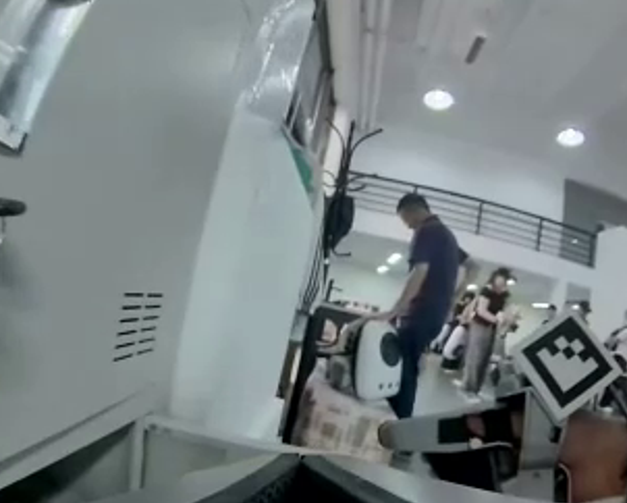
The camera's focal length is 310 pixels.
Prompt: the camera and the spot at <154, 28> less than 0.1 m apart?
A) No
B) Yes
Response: A

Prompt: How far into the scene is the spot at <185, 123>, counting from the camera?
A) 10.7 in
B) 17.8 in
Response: A

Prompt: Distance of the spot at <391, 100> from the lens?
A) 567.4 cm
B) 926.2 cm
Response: A

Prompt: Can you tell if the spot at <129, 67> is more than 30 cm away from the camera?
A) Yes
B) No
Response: B

